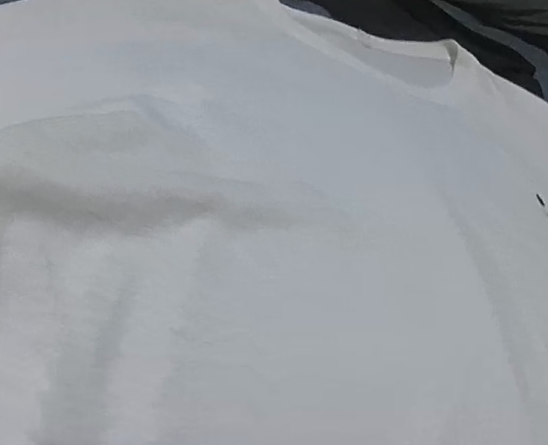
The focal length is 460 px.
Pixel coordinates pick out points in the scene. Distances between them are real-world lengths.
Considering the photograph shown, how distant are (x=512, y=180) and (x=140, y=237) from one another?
24.8cm

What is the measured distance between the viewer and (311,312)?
0.479 ft

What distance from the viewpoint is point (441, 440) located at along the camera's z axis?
0.425 ft

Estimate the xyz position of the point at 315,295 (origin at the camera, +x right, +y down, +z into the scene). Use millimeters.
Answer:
(14, 24, 151)

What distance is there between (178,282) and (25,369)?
0.169ft

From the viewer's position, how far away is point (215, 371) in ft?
0.395

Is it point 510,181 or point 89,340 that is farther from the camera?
point 510,181

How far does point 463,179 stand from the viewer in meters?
0.252

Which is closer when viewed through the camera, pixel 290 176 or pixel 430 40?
pixel 290 176

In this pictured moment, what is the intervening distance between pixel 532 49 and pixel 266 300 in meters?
0.826

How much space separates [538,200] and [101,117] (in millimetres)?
273

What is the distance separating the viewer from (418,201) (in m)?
0.214

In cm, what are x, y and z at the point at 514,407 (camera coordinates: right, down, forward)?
(9.3, 6.6, 15.0)

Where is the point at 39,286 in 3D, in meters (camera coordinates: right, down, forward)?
(-0.065, 0.015, 0.117)

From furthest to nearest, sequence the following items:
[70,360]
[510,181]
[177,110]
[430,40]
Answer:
[430,40]
[510,181]
[177,110]
[70,360]

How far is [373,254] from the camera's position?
17.6 cm

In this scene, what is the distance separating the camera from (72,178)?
0.432 feet

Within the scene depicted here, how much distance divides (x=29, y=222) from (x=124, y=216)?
3.0 centimetres

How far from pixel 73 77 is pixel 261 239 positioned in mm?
119

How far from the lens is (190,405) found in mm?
111

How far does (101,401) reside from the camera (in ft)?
0.340

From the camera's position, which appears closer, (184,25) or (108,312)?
(108,312)

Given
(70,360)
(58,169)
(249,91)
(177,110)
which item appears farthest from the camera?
(249,91)
